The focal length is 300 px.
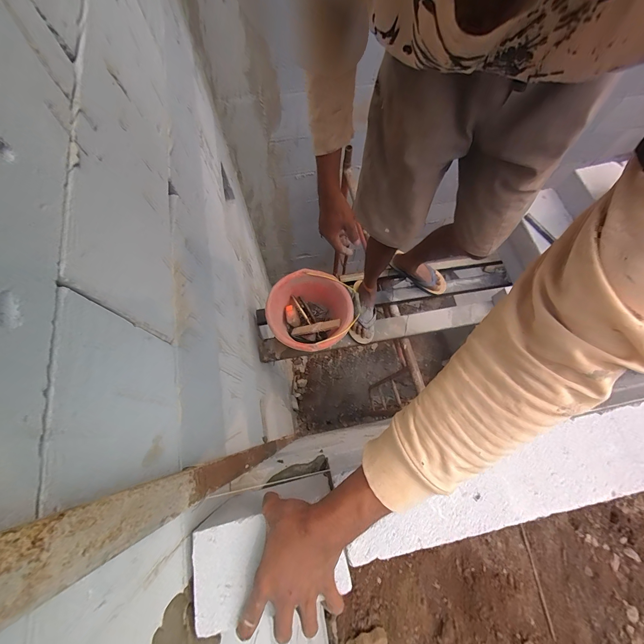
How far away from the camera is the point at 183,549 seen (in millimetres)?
350

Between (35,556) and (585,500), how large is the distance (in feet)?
1.73

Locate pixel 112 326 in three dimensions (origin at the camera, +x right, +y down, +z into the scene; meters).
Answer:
(-0.206, 0.004, 0.294)

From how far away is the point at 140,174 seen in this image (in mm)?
411

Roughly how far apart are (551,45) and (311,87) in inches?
12.69

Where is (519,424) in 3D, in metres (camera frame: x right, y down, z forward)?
(0.140, 0.072, 0.211)

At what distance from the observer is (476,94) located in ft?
1.66

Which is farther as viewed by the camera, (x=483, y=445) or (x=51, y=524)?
(x=483, y=445)

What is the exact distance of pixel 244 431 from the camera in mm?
737

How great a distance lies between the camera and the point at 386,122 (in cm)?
58.7

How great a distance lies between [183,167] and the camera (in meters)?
0.62

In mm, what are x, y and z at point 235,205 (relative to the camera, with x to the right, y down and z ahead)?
(-398, -534, 1368)

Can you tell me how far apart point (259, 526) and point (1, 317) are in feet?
1.07

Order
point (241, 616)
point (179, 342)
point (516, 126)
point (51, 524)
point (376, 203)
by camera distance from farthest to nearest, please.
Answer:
point (376, 203), point (516, 126), point (179, 342), point (241, 616), point (51, 524)

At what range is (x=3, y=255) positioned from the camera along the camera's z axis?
194 mm

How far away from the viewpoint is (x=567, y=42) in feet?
0.73

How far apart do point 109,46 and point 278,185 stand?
1349 millimetres

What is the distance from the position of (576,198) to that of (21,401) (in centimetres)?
168.4

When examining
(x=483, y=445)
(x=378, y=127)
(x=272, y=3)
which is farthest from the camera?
(x=272, y=3)

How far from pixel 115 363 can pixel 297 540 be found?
0.24m

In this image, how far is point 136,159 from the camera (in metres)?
0.40

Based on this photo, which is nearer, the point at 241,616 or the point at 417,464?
the point at 417,464

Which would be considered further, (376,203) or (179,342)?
(376,203)
